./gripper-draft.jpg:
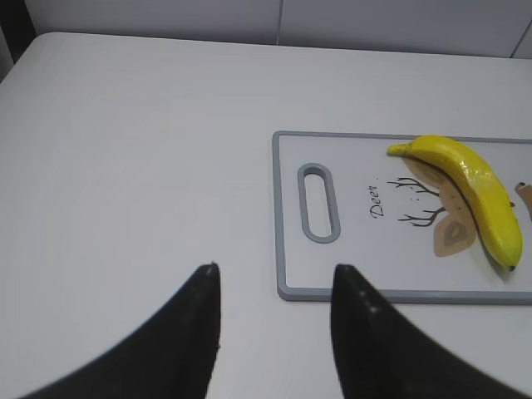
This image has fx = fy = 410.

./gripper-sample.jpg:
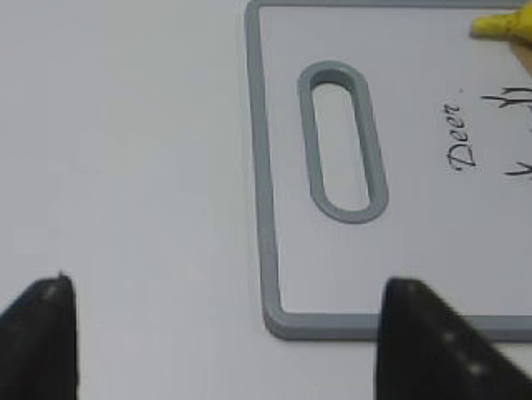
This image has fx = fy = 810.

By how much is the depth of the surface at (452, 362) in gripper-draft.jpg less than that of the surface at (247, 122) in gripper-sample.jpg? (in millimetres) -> 387 mm
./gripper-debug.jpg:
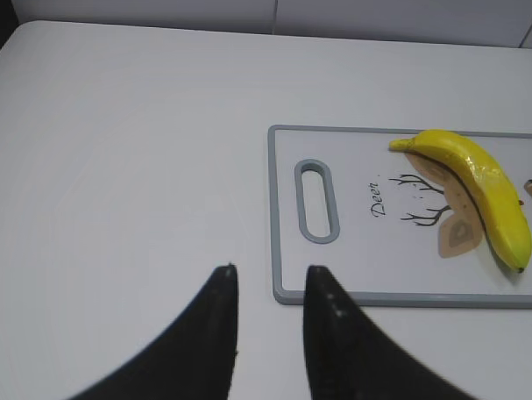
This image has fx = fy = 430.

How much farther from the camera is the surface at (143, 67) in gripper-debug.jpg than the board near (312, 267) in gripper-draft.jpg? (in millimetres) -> 203 mm
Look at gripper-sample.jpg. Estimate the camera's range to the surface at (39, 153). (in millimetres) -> 436 mm
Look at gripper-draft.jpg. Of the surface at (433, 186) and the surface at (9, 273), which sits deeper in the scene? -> The surface at (433, 186)
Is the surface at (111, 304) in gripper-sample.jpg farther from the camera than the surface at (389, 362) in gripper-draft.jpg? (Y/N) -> Y
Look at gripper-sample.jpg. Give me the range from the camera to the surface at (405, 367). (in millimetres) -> 106 mm
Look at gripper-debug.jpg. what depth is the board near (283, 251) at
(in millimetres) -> 412 mm
